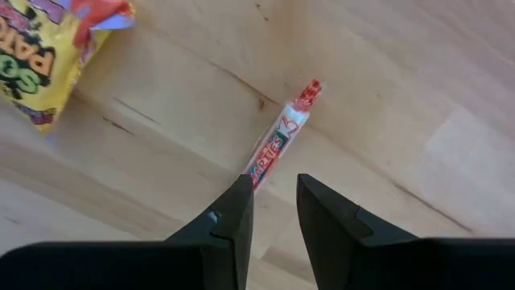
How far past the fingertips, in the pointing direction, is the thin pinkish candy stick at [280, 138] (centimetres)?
3 cm
